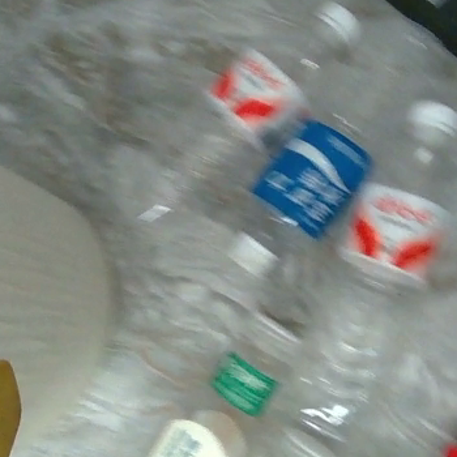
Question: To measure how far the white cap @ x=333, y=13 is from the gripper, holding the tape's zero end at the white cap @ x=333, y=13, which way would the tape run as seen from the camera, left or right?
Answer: left

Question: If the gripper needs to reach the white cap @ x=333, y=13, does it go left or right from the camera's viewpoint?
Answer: right

